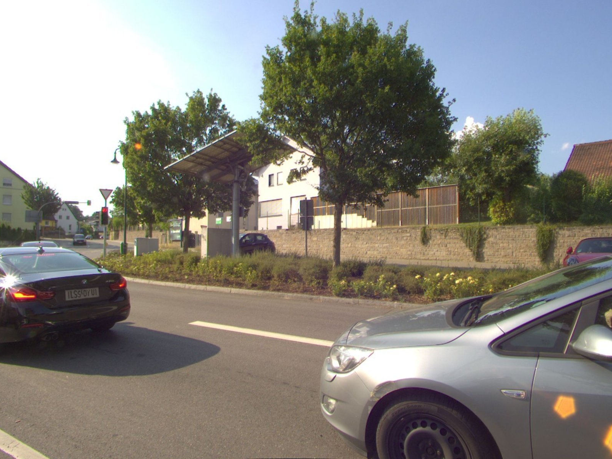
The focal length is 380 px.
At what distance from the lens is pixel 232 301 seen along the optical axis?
9.08 meters

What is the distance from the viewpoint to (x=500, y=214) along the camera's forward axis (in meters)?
22.0

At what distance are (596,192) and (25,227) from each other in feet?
237

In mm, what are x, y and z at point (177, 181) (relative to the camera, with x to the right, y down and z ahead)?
(-6450, -2290, 18619)

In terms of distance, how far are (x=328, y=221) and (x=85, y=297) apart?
1126 inches

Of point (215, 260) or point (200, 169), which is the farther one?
point (200, 169)

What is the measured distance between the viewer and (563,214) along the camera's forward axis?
1976 centimetres

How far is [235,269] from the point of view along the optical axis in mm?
11827

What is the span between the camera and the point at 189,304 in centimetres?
862

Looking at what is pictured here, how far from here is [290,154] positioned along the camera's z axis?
11.7 m

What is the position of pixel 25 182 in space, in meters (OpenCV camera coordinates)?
(-45.96, -7.36, 59.58)

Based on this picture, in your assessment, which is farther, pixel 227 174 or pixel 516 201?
pixel 516 201

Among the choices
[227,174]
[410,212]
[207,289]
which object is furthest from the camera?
[410,212]

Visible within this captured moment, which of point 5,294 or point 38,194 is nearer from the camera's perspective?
point 5,294

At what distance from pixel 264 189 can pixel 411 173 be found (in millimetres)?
34699

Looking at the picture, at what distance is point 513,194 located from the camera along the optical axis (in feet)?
76.2

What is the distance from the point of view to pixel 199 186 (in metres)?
17.9

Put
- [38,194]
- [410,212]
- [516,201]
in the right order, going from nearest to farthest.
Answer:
[516,201]
[410,212]
[38,194]

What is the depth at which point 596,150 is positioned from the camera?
36802mm

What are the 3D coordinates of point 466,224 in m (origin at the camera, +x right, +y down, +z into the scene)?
(10.01, -0.29, 24.05)

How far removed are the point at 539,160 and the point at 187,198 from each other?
20282mm

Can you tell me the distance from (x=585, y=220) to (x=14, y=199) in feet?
237

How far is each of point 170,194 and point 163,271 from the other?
560cm
